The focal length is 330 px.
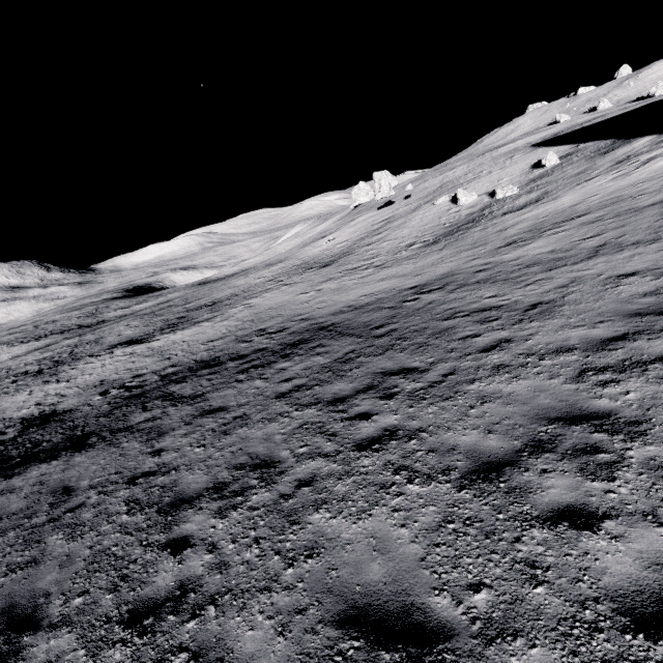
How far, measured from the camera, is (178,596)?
462 cm

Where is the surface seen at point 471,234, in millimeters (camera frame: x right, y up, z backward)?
(9170, 6328, -21656)

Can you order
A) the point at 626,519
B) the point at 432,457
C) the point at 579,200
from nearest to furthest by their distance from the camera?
the point at 626,519
the point at 432,457
the point at 579,200

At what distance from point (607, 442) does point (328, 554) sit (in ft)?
13.8

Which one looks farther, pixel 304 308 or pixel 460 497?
pixel 304 308

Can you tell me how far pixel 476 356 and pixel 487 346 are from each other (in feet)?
1.79

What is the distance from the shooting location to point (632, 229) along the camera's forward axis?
11930mm

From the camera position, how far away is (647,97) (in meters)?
61.7

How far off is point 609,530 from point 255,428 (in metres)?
7.00

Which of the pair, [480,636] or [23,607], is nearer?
[480,636]

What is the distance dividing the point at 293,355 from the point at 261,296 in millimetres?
19648

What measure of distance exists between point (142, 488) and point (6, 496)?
522cm

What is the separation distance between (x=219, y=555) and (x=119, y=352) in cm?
2772

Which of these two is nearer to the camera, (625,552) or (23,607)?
(625,552)

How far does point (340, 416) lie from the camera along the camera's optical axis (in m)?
7.68

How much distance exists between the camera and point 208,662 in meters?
3.71

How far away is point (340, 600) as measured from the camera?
3.89 metres

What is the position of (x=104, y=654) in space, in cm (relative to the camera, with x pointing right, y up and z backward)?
(-285, -405, -416)

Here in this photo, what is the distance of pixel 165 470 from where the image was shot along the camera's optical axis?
7.95 meters

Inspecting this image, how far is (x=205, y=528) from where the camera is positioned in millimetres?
5699

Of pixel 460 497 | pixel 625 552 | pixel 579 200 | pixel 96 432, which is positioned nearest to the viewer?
pixel 625 552

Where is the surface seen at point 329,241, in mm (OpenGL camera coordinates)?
(-228, 13169, -48719)

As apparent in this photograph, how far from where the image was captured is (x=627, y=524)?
3652mm
